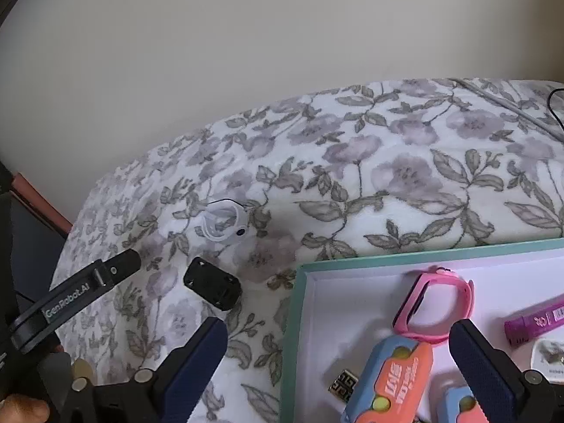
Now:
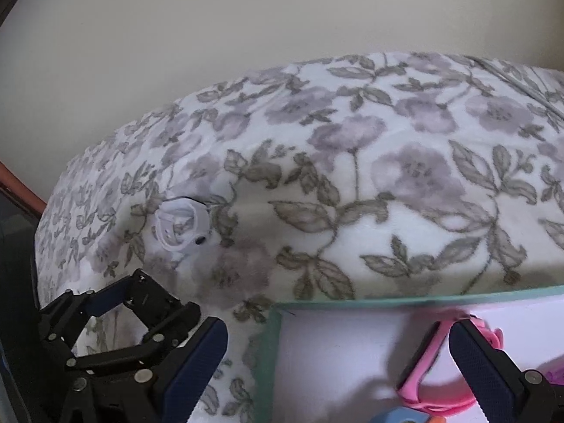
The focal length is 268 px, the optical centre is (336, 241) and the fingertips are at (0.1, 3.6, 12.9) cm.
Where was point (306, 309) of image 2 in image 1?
[324, 270]
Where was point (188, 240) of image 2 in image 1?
[229, 233]
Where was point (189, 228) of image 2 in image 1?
[230, 225]
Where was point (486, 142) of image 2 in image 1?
[462, 148]
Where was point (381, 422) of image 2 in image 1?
[379, 348]
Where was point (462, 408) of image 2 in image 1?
[445, 340]
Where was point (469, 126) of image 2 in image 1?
[448, 137]
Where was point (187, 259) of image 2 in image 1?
[228, 248]
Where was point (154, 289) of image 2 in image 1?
[213, 271]
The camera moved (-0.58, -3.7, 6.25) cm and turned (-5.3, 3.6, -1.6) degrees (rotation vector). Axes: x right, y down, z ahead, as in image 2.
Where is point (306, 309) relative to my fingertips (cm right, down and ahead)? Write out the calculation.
In image 1: (324, 270)
Lens distortion: small
Without the rotation = (324, 270) rotated by (5.3, -3.6, 1.6) degrees = (307, 245)
Parallax in y = 245 - 309 = -64 px
Pixels from centre = 245 - 241 = 4 px
Depth = (focal length × move down - pixels from centre × move ahead) / parallax = (268 × (-3.7) - 4 × 6.25) / (-64) = (-991.6 - 25) / (-64) = -1016.6 / (-64) = 15.9 cm
Right of the camera ≈ -1.8 cm
Down from the camera ≈ 4.2 cm
From the fingertips = (right, down, depth) - fingertips = (-1.8, 4.2, 15.9) - (0.1, 3.6, 12.9) = (-1.9, 0.6, 3.0) cm
Between the fingers? no
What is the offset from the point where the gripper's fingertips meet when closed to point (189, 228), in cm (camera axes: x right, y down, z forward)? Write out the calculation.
In image 1: (230, 225)
Lens distortion: noticeable, but triangulation still works here
Without the rotation = (230, 225) rotated by (5.3, -3.6, 1.6) degrees = (210, 196)
Parallax in y = 196 - 228 = -32 px
Pixels from centre = 196 - 241 = -45 px
Depth = (focal length × move down - pixels from centre × move ahead) / parallax = (268 × (-3.7) - (-45) × 6.25) / (-32) = (-991.6 - (-281.25)) / (-32) = -710.35 / (-32) = 22.2 cm
Right of the camera ≈ -13.6 cm
Down from the camera ≈ -1.2 cm
From the fingertips = (right, down, depth) - fingertips = (-13.6, -1.2, 22.2) - (0.1, 3.6, 12.9) = (-13.7, -4.8, 9.3) cm
Between the fingers? no
